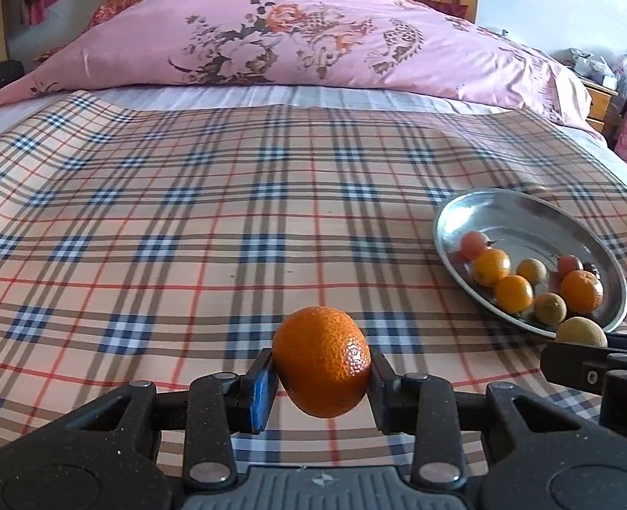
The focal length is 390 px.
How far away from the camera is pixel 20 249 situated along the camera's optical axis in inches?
13.19

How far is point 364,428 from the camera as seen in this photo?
210 millimetres

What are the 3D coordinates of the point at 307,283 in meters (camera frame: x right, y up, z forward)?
(-0.005, -0.023, 0.319)

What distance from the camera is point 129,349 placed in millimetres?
260

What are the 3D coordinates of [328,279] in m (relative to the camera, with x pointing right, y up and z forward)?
(0.012, -0.020, 0.323)

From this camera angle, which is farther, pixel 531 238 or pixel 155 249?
pixel 531 238

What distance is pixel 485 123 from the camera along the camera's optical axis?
668mm

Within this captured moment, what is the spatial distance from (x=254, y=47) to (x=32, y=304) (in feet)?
2.312

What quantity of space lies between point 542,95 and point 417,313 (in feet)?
3.179

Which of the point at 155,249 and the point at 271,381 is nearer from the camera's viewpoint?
the point at 271,381

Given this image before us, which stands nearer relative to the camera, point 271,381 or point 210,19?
point 271,381

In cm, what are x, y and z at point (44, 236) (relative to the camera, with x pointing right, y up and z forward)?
(-29.2, 2.1, 35.3)

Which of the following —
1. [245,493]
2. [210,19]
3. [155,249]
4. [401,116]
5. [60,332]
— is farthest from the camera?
[210,19]

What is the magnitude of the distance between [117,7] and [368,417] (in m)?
2.045

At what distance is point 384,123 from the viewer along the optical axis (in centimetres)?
57.7

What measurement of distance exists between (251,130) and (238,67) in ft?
1.066

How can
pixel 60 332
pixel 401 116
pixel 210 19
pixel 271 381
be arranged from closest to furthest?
1. pixel 271 381
2. pixel 60 332
3. pixel 401 116
4. pixel 210 19

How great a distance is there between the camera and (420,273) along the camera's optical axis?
33.5 centimetres

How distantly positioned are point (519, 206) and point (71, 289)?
0.466m

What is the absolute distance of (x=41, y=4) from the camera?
1.519m

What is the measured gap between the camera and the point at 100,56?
28.79 inches

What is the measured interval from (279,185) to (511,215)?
264 mm

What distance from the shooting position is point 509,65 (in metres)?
0.901
